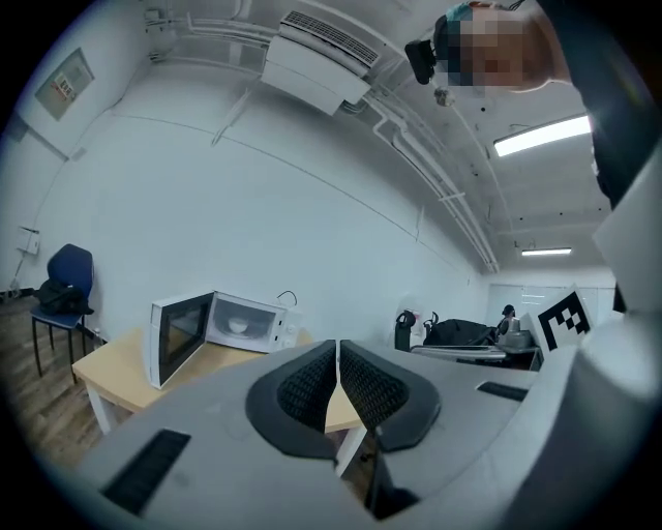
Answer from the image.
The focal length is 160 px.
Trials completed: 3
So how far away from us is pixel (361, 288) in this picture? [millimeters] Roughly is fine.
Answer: 1527
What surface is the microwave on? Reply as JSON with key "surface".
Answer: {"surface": "light wooden table"}
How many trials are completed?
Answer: 3 trials have been completed.
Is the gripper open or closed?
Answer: Closed, or nearly so
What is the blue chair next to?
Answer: The wall
